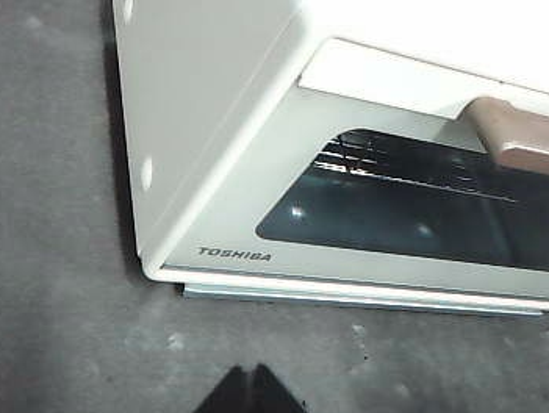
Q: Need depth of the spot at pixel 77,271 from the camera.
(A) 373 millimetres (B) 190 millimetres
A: A
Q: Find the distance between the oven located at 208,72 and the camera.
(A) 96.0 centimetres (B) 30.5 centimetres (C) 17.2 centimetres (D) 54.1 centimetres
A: B
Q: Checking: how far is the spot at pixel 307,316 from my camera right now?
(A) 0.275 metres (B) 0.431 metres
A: B
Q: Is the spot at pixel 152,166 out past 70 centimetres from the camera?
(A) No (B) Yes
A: A
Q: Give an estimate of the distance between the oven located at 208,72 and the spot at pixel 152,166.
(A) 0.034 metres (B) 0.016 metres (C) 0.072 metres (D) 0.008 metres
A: C
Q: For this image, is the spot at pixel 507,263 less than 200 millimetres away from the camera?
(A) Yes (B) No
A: B
